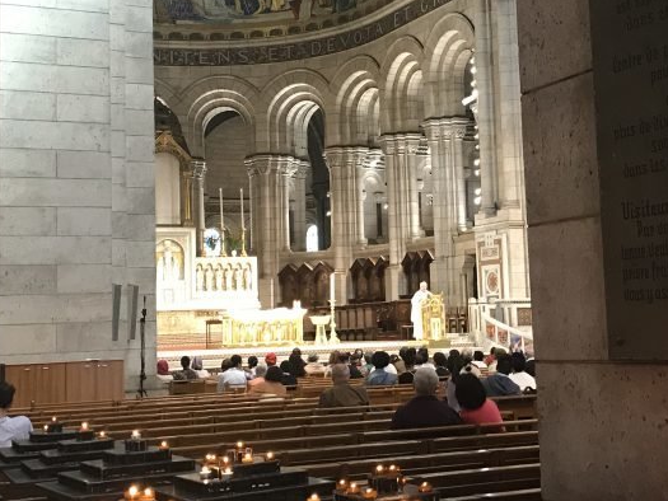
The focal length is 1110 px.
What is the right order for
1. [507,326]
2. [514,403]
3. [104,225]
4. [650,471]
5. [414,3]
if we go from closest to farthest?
[650,471], [514,403], [104,225], [507,326], [414,3]

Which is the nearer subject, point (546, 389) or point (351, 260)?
point (546, 389)

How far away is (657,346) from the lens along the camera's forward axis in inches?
117

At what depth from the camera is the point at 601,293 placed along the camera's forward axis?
3217 millimetres

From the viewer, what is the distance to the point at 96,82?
11.2 m

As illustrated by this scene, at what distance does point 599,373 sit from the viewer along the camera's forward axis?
3.26 meters

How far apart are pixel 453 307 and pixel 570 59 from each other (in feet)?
76.3

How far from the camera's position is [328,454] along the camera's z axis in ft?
18.4

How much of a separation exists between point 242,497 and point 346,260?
1090 inches

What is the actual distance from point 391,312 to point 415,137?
4.78m

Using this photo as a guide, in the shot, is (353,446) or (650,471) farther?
(353,446)

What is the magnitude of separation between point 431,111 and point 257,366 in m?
10.3

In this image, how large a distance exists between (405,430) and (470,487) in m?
1.64

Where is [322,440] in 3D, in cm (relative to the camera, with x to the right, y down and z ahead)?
(-6, 105, 620)

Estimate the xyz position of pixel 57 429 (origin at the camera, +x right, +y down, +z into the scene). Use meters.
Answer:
(-1.46, 0.94, 6.04)

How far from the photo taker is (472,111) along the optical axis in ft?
108

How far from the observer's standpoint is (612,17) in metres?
3.12

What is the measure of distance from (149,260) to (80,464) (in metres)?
7.73

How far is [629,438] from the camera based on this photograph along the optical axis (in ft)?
10.3

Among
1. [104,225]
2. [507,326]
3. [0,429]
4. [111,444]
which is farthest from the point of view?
[507,326]

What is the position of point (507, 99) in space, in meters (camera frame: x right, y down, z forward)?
(3.78, -3.29, 24.04)

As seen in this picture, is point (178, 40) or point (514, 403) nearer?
point (514, 403)

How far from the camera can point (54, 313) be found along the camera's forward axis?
1084 centimetres
